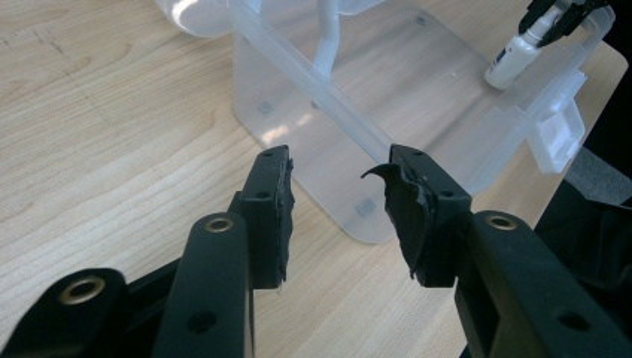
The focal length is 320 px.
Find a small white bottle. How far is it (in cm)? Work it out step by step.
Pixel: (519, 54)
Edge pixels: (513, 37), (535, 57)
Span in the image = sqrt((535 - 513)^2 + (57 - 37)^2) = 30 px
Physical span: about 3.0 cm
Distance = focal length * physical span / span in the image = 320 * 3.0 / 30 = 32.0 cm
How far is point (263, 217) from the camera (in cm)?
8.1
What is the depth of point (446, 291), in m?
0.239
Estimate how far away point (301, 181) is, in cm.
25.2
